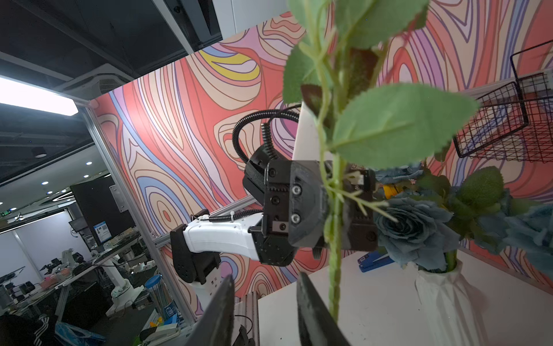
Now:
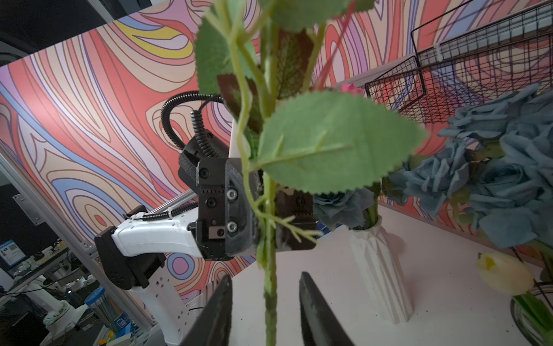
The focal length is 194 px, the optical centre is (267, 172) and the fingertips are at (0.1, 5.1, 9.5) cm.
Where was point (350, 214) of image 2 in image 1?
[427, 253]
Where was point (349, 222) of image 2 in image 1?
[424, 262]
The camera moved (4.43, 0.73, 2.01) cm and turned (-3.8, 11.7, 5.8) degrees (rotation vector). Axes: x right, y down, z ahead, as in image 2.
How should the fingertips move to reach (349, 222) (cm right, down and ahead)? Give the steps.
Same point in image 1: (424, 262)
Lens distortion: small
Corrected for the turn = (424, 262) rotated by (3.8, -11.7, -5.8) degrees = (371, 225)
Parallax in x = 371 - 349 = 22 px
Pixels from centre = 371 - 267 = 104 px
Depth = (focal length · move right - pixels from centre · move ahead) / parallax = (194 · 4.43 - 104 · 2.01) / 22 = (859.42 - 209.04) / 22 = 650.38 / 22 = 29.6 cm
Right of the camera ≈ 12.6 cm
Down from the camera ≈ 7.1 cm
From the fingertips = (right, down, depth) - fingertips = (12.6, 7.1, 29.6) - (0.1, 5.1, 9.5) = (12.5, 2.0, 20.1) cm
If I closed now, would that point be between the fingertips? no
